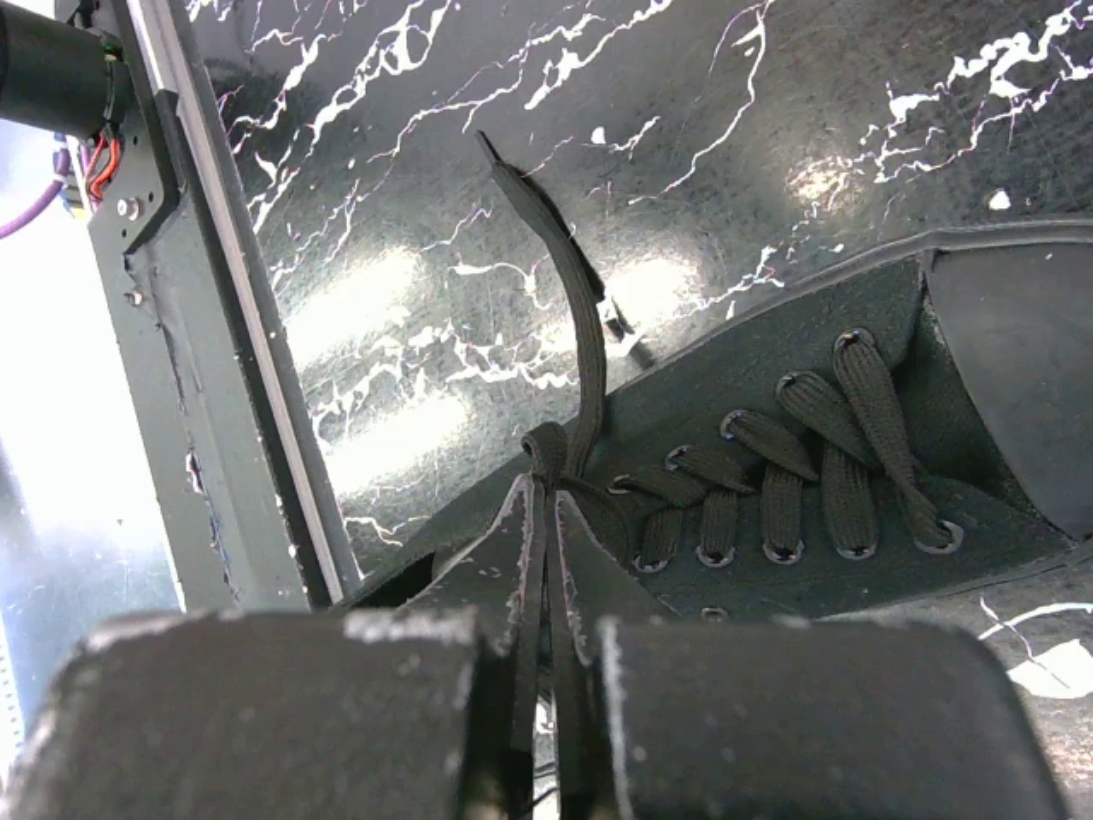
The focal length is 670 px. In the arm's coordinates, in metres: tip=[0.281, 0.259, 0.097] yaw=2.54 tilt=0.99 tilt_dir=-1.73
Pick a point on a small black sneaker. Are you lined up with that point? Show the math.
Small black sneaker: pixel (820, 462)
Spot straight below the gripper: (608, 490)
Error right in the picture ≈ 0.051 m
Error up in the picture ≈ 0.009 m
Picture right, in the arm's axes = (cos(yaw), sin(yaw)) = (cos(2.54), sin(2.54)) = (-0.824, 0.566)
Picture up, in the arm's axes = (-sin(yaw), cos(yaw)) = (-0.566, -0.824)
Move = error right × picture right + error up × picture up = 0.051 × (-0.824, 0.566) + 0.009 × (-0.566, -0.824) = (-0.047, 0.021) m
Target = tip + move = (0.281, 0.259) + (-0.047, 0.021) = (0.234, 0.280) m
Distance to move = √((-0.047)² + 0.021²) = 0.051 m
Lined up (within 0.02 m)? 0.051 ≥ 0.02, so no
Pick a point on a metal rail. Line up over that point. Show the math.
Metal rail: pixel (221, 342)
Spot straight below the gripper: (608, 490)
Error right in the picture ≈ -0.279 m
Error up in the picture ≈ 0.060 m
Picture right, in the arm's axes = (cos(yaw), sin(yaw)) = (cos(2.54), sin(2.54)) = (-0.824, 0.566)
Picture up, in the arm's axes = (-sin(yaw), cos(yaw)) = (-0.566, -0.824)
Move = error right × picture right + error up × picture up = -0.279 × (-0.824, 0.566) + 0.060 × (-0.566, -0.824) = (0.196, -0.207) m
Target = tip + move = (0.281, 0.259) + (0.196, -0.207) = (0.477, 0.052) m
Distance to move = √(0.196² + (-0.207)²) = 0.285 m
Lined up already (within 0.02 m)? 0.285 ≥ 0.02, so no
